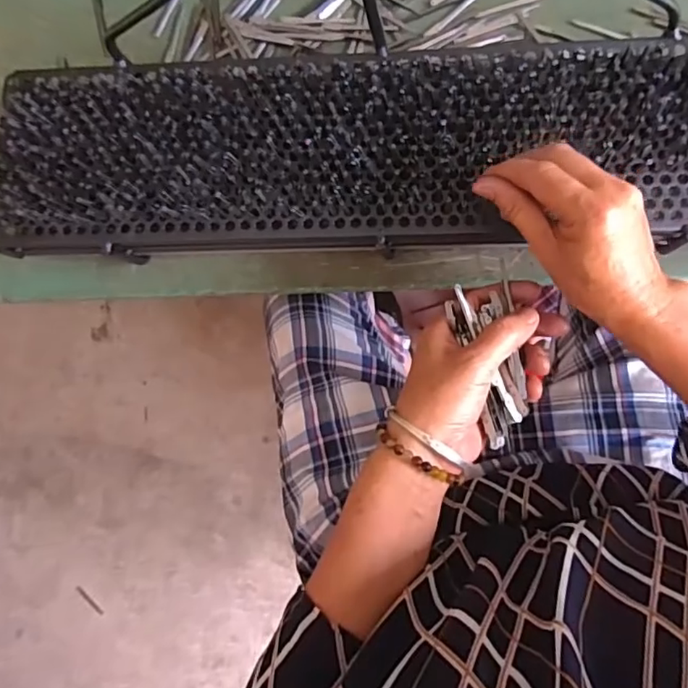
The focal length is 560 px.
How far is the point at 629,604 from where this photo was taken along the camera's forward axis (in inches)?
10.48

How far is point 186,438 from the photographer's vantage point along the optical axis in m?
1.192

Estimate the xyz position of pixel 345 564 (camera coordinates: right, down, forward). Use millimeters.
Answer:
(3, 122, 336)

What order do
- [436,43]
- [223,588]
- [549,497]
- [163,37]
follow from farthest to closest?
[223,588] → [163,37] → [436,43] → [549,497]

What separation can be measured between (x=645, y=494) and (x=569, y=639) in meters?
0.188

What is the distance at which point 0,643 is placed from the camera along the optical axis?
1244 millimetres

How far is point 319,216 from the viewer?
406 mm

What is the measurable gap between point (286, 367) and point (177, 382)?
0.669 metres

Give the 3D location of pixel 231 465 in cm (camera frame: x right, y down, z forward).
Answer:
(-20.5, 22.0, 112.4)

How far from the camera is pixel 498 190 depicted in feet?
1.048

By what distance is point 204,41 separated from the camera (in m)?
0.498

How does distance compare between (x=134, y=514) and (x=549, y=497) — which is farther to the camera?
(x=134, y=514)

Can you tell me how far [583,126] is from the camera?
0.359m

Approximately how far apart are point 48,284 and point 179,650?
0.888 meters

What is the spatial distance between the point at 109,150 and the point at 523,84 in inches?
12.15

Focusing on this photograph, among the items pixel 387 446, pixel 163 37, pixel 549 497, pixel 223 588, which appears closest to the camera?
pixel 387 446

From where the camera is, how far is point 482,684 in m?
0.245

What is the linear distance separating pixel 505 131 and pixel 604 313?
148mm

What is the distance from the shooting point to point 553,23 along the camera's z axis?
0.438 meters

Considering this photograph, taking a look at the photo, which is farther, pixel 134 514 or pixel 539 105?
pixel 134 514

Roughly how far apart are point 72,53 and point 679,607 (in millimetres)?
628

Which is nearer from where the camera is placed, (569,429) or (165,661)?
(569,429)

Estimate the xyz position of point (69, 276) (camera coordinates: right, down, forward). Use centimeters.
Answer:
(-23.9, -6.4, 52.0)
